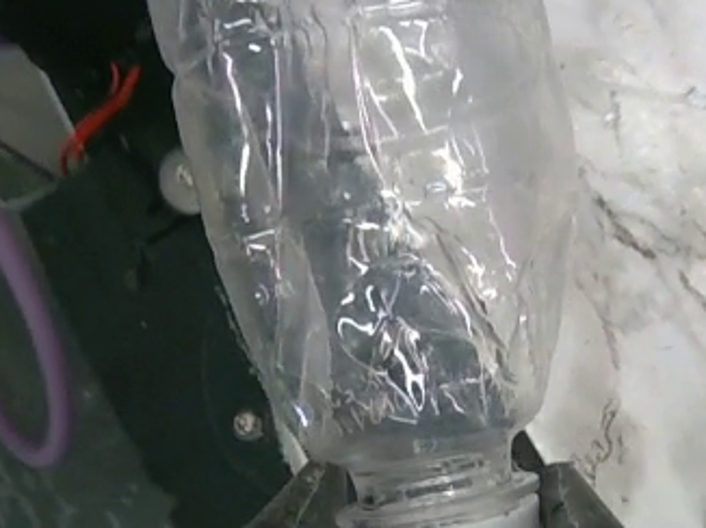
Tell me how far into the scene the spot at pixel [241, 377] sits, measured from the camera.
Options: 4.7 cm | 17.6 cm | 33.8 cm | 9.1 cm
33.8 cm
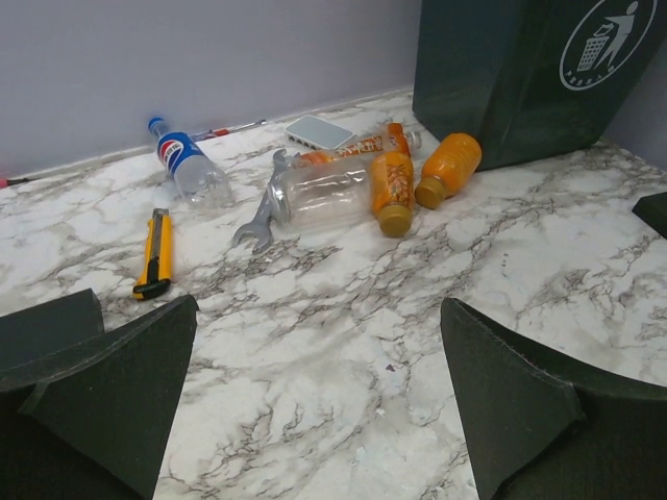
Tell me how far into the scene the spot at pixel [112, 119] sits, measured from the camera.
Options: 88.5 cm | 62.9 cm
62.9 cm
